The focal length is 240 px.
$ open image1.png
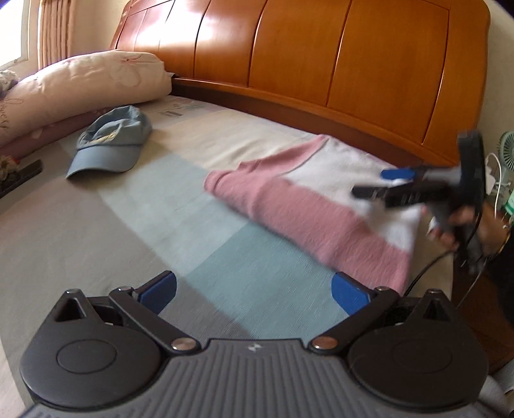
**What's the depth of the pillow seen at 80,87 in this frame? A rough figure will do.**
Looks like 46 cm.

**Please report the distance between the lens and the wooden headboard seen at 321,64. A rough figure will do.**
About 50 cm.

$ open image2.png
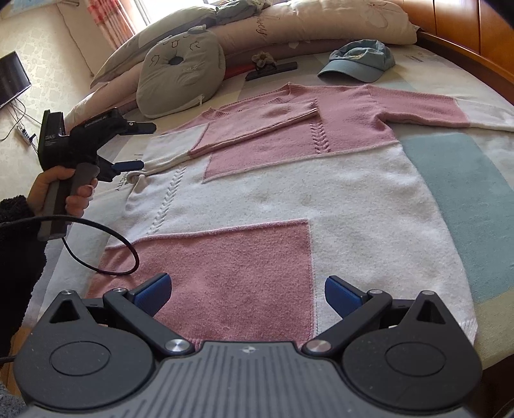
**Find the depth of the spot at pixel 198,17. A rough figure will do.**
64 cm.

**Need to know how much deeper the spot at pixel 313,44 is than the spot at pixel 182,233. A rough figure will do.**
By about 36 cm.

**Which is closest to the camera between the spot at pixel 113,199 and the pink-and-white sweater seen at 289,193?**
The pink-and-white sweater seen at 289,193 is nearer.

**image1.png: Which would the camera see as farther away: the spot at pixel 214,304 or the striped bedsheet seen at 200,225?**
Looks like the striped bedsheet seen at 200,225.

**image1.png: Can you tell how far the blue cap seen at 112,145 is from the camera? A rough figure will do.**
The camera is 39 cm from the blue cap seen at 112,145.

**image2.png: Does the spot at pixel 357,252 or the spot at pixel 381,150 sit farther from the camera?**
It's the spot at pixel 381,150.

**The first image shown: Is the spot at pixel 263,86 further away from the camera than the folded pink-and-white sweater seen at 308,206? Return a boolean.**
true

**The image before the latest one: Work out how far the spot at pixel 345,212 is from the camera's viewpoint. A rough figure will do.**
That's 25 cm.

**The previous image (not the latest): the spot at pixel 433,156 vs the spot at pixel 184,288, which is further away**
Farther: the spot at pixel 433,156

